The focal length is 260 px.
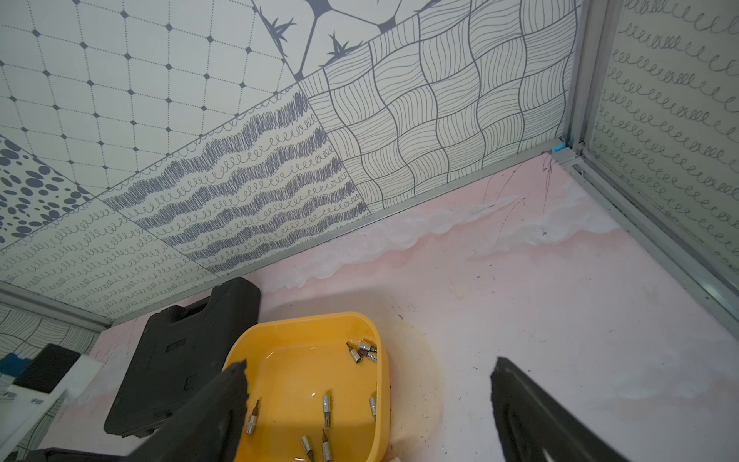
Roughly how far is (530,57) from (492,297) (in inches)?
12.93

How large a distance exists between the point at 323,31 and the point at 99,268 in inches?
26.35

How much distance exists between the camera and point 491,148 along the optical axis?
1.554ft

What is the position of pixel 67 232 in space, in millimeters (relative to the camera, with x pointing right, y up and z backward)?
(-570, -12, -493)

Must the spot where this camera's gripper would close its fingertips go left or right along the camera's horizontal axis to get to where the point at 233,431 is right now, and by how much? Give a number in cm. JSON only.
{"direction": "left", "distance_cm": 4.6}

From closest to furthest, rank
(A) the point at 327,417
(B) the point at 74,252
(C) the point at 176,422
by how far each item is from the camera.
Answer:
(C) the point at 176,422 → (A) the point at 327,417 → (B) the point at 74,252

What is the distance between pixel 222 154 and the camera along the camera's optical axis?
421mm

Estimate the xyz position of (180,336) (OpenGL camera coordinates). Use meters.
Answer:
(-0.323, -0.180, -0.449)

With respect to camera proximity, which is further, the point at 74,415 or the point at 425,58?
the point at 74,415

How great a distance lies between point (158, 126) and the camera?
0.381 m

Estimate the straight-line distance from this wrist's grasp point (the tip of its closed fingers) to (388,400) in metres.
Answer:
0.256

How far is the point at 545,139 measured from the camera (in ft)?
1.568

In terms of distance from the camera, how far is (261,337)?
40.1cm

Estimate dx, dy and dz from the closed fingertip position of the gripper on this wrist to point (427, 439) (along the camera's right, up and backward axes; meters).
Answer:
(0.068, -0.171, -0.192)

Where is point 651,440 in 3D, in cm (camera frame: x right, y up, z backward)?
(25.0, -17.6, -22.6)

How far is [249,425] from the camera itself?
14.34 inches

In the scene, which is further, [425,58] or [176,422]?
[425,58]

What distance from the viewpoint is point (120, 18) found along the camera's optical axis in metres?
0.296

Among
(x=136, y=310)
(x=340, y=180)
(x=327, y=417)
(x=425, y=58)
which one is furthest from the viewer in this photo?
(x=136, y=310)

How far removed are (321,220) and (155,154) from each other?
292 mm

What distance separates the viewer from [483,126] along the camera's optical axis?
0.442 metres

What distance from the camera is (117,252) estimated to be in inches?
21.41

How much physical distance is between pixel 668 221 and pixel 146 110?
73.8 centimetres

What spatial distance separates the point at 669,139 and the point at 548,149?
0.512 ft

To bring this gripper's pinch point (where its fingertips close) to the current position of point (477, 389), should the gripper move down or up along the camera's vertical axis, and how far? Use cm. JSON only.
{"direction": "down", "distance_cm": 12.4}

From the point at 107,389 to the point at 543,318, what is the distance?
81.7 cm

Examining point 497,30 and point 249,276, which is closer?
point 497,30
